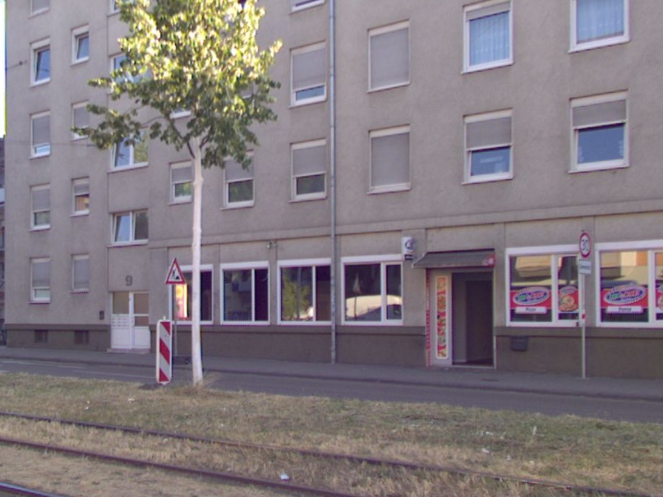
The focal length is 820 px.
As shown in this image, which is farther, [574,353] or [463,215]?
[463,215]

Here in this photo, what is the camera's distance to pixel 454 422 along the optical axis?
1033 cm

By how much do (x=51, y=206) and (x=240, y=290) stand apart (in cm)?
765

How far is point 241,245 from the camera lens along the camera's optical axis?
24820 mm

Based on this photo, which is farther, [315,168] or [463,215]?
[315,168]

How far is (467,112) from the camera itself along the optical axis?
21576 mm

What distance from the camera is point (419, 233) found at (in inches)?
866

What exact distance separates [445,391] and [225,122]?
26.9 feet

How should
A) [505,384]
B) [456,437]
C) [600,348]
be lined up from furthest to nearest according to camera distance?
[600,348] → [505,384] → [456,437]

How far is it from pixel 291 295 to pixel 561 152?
12169mm

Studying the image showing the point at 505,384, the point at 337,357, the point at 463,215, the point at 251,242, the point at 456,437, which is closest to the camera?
the point at 456,437

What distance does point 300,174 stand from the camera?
2399cm

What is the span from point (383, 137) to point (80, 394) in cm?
1230

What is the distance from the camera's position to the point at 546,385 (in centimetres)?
1828

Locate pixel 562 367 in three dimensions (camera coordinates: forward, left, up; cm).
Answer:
(2009, -520, -270)

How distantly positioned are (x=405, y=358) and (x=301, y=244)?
4.40m

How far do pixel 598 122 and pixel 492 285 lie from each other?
6.81 metres

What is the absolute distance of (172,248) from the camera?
2616 centimetres

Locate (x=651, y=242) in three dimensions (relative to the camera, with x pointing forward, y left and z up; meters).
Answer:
(19.42, -6.79, 0.08)

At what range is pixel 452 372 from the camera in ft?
68.7

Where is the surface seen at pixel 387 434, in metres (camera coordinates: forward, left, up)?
(9.28, -0.60, -2.01)

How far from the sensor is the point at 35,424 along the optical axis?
9924 millimetres

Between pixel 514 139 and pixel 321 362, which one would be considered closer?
pixel 514 139
